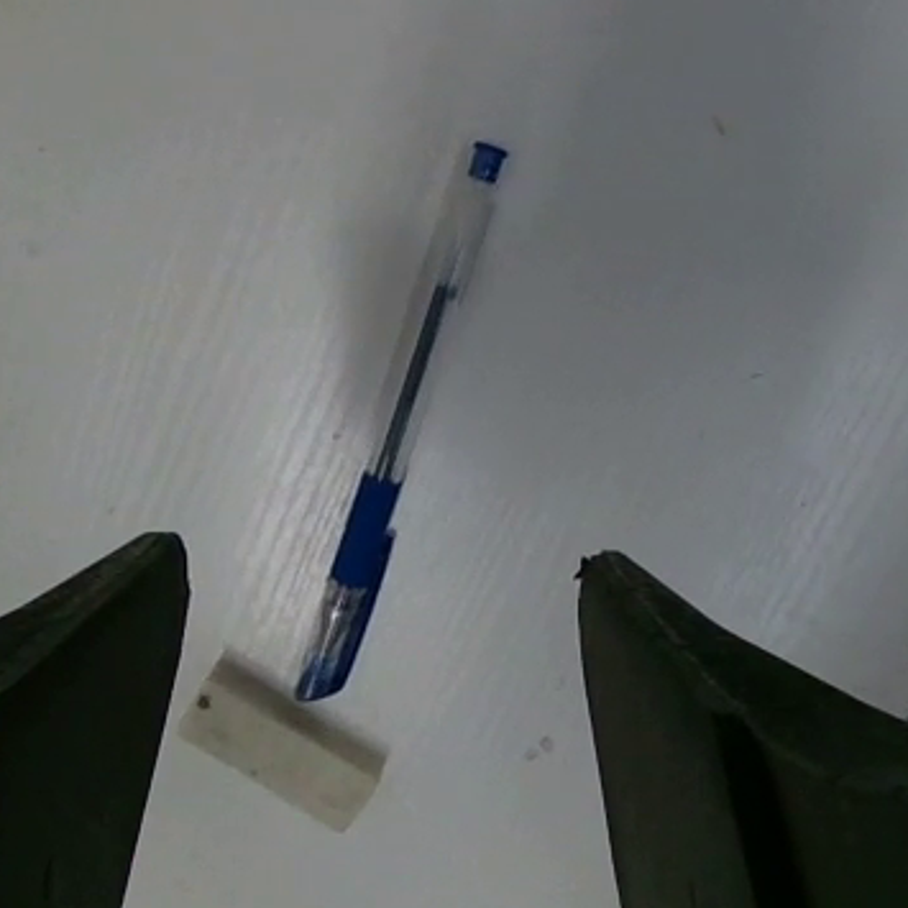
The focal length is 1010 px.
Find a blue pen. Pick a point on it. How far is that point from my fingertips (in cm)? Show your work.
Where the fingertips would meet: at (376, 566), depth ≈ 14.9 cm
Blue pen: at (369, 540), depth ≈ 26.0 cm
Ahead = object depth - fingertip depth = 26.0 - 14.9 = 11.1 cm
Right of the fingertips ≈ -0.6 cm
Down from the fingertips ≈ 0.6 cm
Total distance = √(ahead² + right² + down²) = √(11.1² + (-0.6)² + 0.6²) = 11.1 cm
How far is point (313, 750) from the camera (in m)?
0.270
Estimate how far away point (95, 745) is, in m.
0.113
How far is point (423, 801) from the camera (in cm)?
28.0
